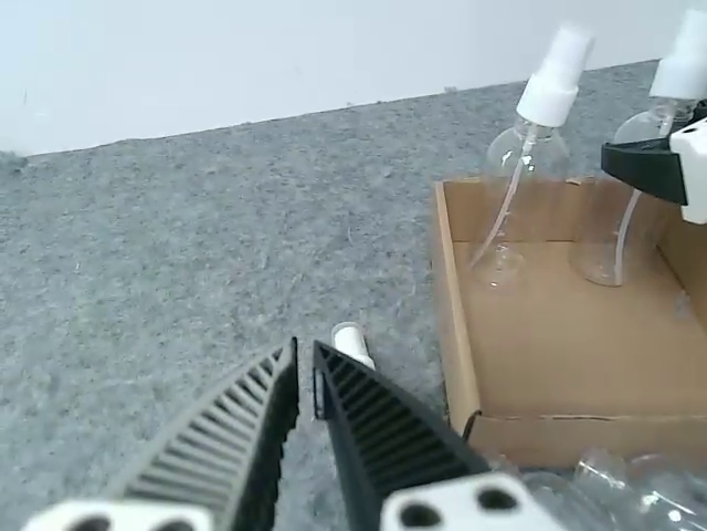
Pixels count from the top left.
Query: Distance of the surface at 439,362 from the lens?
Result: The surface at 439,362 sits 0.259 metres from the camera.
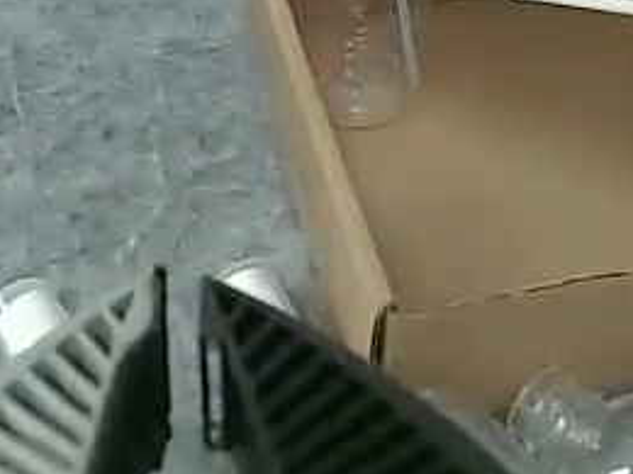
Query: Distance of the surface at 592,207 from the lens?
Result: The surface at 592,207 sits 0.316 metres from the camera.
